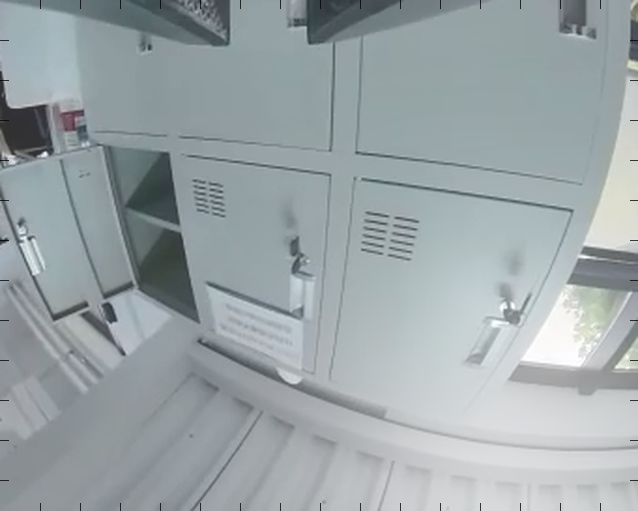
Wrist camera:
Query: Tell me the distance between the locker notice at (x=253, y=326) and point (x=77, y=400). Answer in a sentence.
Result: The distance separating the locker notice at (x=253, y=326) and point (x=77, y=400) is roughly 1.356 meters.
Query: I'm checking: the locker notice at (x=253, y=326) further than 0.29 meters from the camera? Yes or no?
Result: Yes.
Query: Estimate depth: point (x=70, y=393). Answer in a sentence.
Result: The z-distance from the camera to point (x=70, y=393) is 3.231 meters.
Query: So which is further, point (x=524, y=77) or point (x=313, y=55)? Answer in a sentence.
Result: In terms of distance to the camera, between point (x=524, y=77) and point (x=313, y=55) the larger belongs to point (x=313, y=55).
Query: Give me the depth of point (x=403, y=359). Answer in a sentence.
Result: Point (x=403, y=359) is at a depth of 0.476 meters.
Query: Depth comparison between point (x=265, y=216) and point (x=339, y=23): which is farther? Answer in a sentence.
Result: Of the pair point (x=265, y=216) and point (x=339, y=23), the one farther out is point (x=265, y=216).
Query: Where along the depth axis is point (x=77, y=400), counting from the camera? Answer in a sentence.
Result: Point (x=77, y=400) has a depth from the camera of 1.124 meters.
